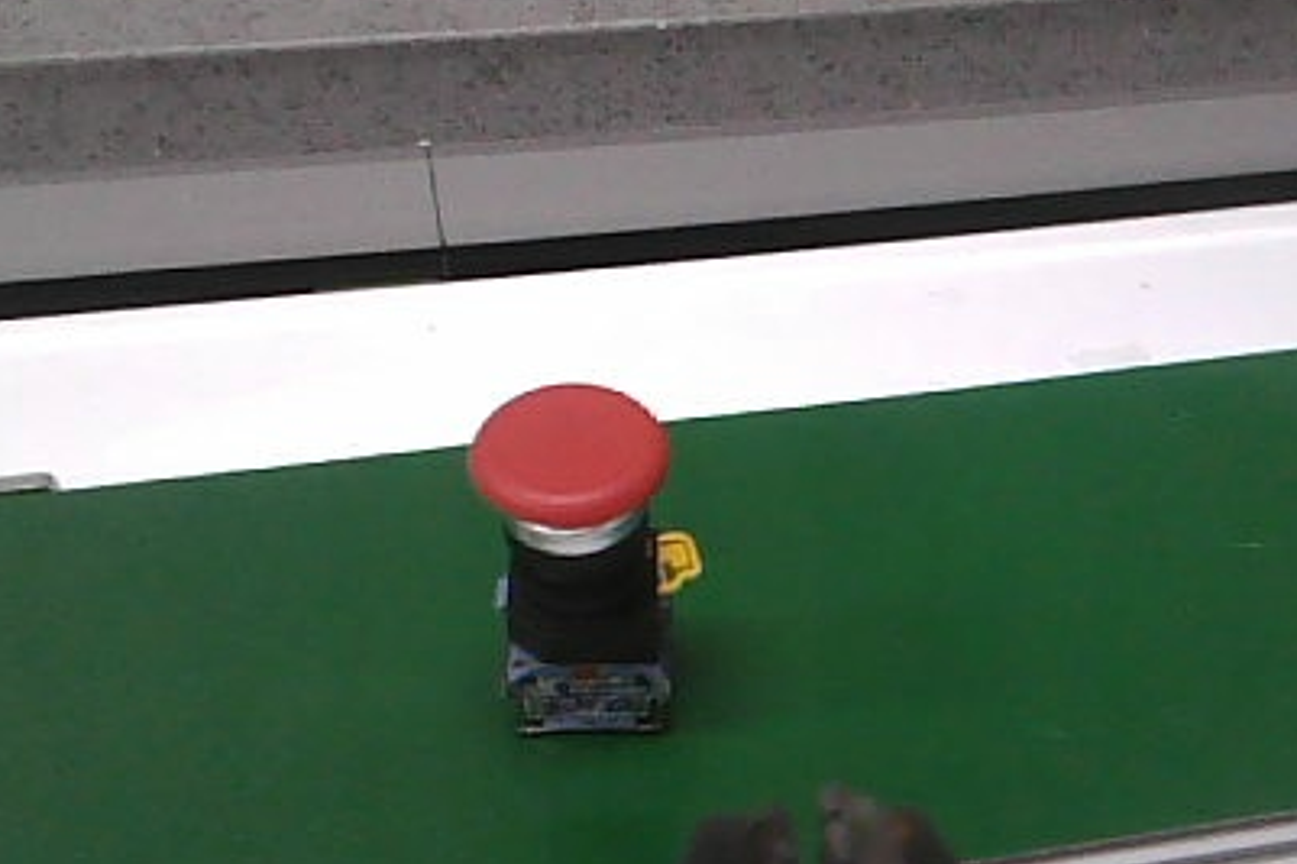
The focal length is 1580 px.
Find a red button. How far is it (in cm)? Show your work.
Pixel: (574, 454)
Opposite edges: (470, 456), (667, 456)
Size in pixels = 667 − 470 = 197 px
Actual size ≈ 3.7 cm
Depth = focal length × actual size ÷ size in pixels = 1580 × 3.7 ÷ 197 = 29.7 cm
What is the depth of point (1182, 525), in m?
0.399
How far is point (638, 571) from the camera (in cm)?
32.0
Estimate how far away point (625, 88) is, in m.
0.529
